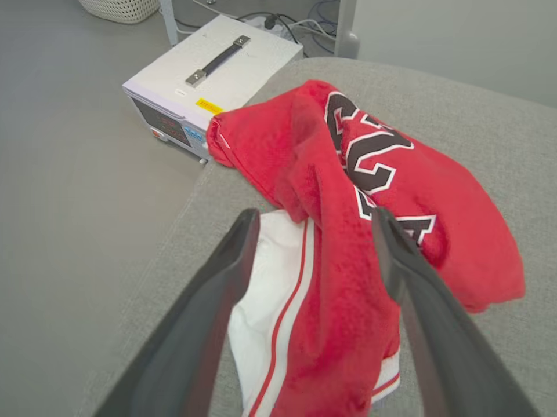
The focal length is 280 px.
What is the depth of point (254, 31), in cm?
70.5
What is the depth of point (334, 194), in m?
0.154
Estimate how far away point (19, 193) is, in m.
0.690
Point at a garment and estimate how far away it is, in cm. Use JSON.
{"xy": [329, 163], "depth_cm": 16.1}
